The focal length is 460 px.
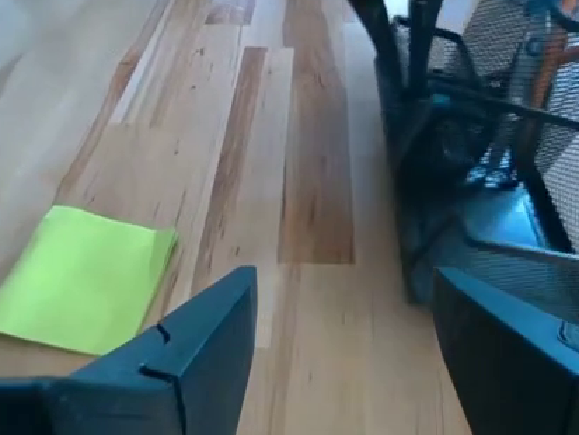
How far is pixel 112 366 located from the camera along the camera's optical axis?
62 mm

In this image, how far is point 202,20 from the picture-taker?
0.43m

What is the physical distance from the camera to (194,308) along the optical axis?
0.08 metres

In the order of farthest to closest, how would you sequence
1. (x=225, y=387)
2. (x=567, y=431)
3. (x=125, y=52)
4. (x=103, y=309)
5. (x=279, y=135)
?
(x=125, y=52) → (x=279, y=135) → (x=103, y=309) → (x=225, y=387) → (x=567, y=431)

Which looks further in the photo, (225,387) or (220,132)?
(220,132)

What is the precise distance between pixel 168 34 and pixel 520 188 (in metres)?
0.32

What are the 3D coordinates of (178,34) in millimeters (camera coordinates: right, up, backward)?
(-100, 165, -410)

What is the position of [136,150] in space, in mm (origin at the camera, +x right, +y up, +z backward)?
(-103, 45, -310)

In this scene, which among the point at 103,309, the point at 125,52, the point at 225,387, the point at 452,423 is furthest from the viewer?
the point at 125,52

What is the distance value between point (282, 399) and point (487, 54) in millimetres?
209

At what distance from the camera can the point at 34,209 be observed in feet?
0.91

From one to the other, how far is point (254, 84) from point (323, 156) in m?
0.10

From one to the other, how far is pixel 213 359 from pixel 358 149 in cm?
25.2

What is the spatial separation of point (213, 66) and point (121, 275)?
207mm

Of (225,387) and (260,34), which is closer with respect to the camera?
(225,387)

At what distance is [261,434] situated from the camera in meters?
0.19

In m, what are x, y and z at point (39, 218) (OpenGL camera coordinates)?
(-0.147, 0.000, -0.273)

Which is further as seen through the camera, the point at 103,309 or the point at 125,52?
the point at 125,52

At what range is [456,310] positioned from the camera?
0.09m

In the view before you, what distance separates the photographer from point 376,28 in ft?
0.83

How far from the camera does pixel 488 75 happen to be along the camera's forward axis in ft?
0.81

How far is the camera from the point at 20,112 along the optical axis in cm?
33.8

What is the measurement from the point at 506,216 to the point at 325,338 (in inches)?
5.06
